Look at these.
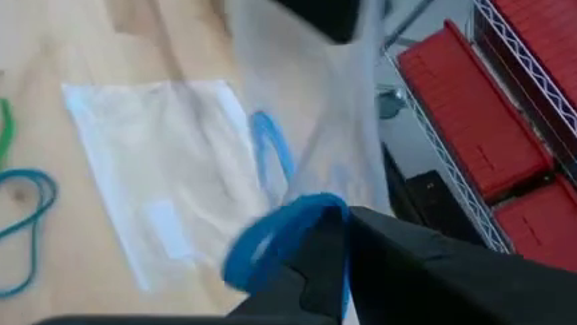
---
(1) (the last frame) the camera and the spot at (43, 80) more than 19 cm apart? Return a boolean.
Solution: True
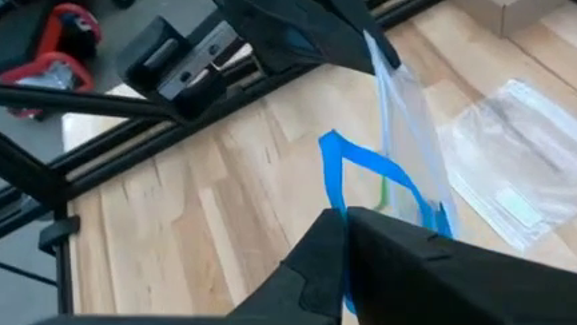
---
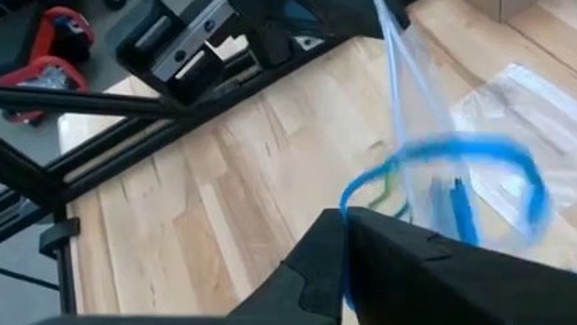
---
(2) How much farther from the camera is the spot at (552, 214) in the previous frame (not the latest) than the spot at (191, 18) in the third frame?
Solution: 19.6 cm
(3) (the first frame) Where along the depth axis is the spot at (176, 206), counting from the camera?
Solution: About 31.6 cm
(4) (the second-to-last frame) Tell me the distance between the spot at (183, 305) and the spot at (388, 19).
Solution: About 45.5 cm
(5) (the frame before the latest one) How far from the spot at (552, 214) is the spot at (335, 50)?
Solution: About 33.3 cm
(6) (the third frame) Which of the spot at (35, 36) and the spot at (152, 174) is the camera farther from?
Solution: The spot at (35, 36)
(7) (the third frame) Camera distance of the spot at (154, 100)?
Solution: About 56.0 cm
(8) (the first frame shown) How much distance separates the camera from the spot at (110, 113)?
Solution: About 32.8 cm
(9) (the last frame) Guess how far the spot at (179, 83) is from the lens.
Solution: About 22.6 cm
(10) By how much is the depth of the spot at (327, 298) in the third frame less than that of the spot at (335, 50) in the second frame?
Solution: 12.4 cm
